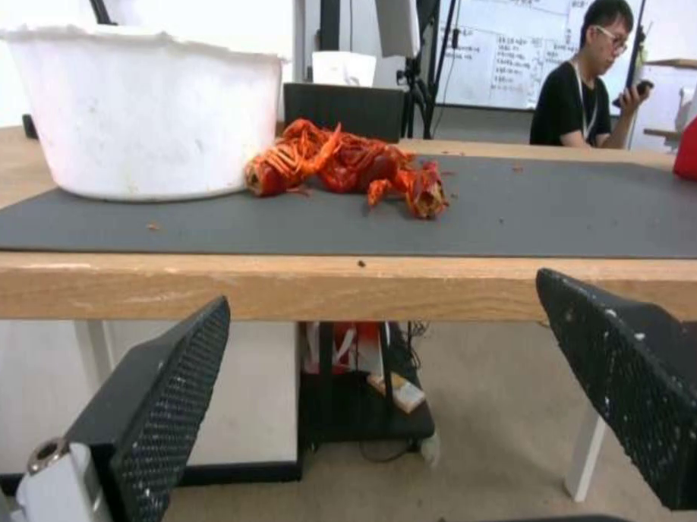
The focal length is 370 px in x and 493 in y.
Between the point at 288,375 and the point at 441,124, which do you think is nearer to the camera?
the point at 288,375

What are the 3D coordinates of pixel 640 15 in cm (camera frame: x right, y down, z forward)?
(201.0, -126.8, 250.1)

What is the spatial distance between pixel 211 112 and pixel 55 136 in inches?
4.63

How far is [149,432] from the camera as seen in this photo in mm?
73

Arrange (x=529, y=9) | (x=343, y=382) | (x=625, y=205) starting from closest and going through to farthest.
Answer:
(x=625, y=205) < (x=343, y=382) < (x=529, y=9)

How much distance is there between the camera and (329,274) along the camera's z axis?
20.0cm

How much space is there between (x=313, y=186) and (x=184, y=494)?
0.962m

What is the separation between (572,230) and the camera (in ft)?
0.918

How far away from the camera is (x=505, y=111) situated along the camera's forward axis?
259.4 cm

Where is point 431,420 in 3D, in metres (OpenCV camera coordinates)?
(0.267, 0.385, 1.177)

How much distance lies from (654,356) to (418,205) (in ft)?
0.688

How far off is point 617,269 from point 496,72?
260.2 cm

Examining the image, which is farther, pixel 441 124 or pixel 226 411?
pixel 441 124

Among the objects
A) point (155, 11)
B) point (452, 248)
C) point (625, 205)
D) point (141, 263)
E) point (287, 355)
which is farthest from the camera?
point (287, 355)

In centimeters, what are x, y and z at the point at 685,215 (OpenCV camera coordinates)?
(31.5, -3.2, 34.0)

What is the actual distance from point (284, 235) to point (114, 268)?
9.6cm

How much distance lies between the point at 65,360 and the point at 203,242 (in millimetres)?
964

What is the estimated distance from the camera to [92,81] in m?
0.248

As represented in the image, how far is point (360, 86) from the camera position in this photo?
27.33 inches

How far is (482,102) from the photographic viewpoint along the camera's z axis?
252.9 cm

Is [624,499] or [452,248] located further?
[624,499]

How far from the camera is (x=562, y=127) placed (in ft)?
6.080

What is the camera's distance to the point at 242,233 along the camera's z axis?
24.0 cm
